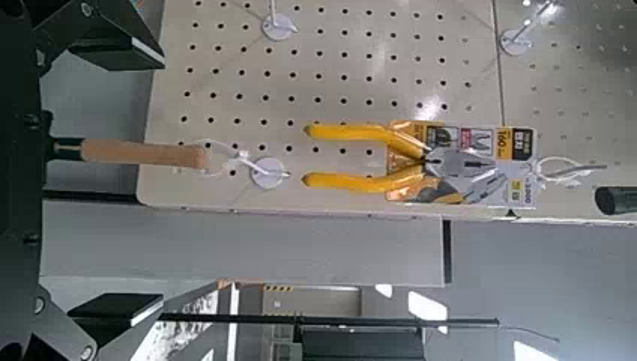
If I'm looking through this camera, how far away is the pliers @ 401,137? 264 mm.
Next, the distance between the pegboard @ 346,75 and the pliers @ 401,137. 142 mm.
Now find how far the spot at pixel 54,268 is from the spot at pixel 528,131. 488 mm.
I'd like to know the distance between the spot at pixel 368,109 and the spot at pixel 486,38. 174 mm.
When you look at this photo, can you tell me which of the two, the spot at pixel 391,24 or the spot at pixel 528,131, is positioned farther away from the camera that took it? The spot at pixel 391,24.
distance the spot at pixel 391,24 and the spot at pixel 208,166 269 mm.
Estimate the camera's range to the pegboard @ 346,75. 371 mm.
